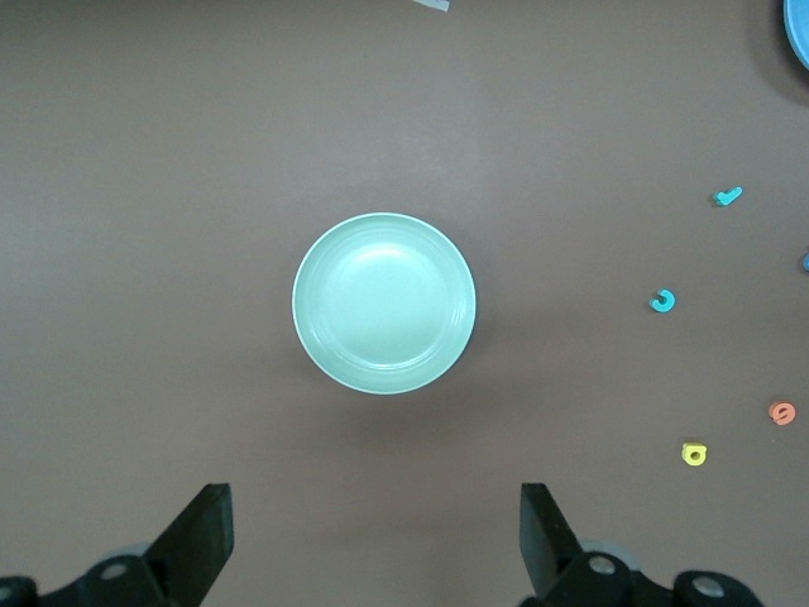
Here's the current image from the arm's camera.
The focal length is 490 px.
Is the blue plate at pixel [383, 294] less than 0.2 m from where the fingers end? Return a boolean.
false
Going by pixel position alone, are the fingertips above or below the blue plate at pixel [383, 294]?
below
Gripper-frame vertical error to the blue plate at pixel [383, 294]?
up 0.045 m
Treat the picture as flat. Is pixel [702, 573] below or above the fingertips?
below
